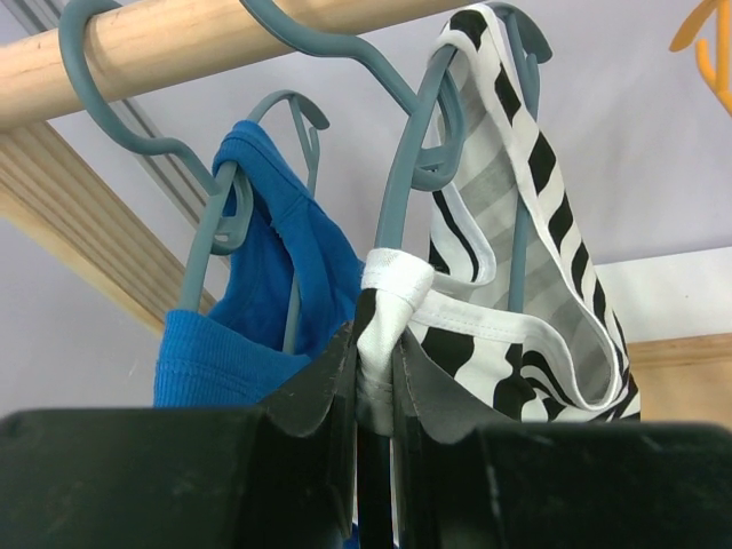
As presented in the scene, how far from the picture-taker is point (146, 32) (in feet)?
0.475

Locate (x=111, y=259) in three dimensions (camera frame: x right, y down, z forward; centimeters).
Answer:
(-14.1, -0.9, 24.0)

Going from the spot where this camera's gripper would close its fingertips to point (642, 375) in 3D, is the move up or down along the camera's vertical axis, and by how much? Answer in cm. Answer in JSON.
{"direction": "down", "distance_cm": 11.1}

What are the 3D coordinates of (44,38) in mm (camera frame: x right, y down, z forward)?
(-114, -83, 154)

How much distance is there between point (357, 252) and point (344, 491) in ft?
2.057

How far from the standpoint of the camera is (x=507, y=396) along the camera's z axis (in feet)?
0.607

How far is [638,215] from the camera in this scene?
0.627 m

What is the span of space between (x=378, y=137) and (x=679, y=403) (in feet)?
1.618

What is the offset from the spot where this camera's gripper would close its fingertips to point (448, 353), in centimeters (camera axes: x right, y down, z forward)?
(2.8, 1.0, 1.9)

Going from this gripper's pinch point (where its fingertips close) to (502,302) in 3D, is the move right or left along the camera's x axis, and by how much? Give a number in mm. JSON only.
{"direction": "right", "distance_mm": 64}

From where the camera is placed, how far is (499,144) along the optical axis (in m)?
0.212

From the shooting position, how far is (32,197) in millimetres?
198

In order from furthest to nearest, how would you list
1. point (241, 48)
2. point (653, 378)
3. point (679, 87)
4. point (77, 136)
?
point (653, 378), point (679, 87), point (77, 136), point (241, 48)

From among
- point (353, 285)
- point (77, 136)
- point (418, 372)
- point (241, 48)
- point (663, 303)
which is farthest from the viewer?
point (663, 303)

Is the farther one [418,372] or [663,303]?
[663,303]

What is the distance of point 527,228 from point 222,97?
41.7cm

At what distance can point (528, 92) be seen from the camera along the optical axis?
0.753 ft

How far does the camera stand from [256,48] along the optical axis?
147 millimetres

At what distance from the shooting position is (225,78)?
1.611 feet

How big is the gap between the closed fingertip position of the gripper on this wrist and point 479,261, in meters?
0.088

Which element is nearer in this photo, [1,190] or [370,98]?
[1,190]

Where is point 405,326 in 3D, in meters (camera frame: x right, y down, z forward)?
(0.010, 0.015, 0.129)

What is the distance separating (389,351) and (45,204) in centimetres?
18.4

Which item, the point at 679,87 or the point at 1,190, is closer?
the point at 1,190

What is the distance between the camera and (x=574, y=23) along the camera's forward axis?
0.432 meters

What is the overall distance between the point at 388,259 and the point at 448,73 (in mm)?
95

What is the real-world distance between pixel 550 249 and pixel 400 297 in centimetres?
13.9
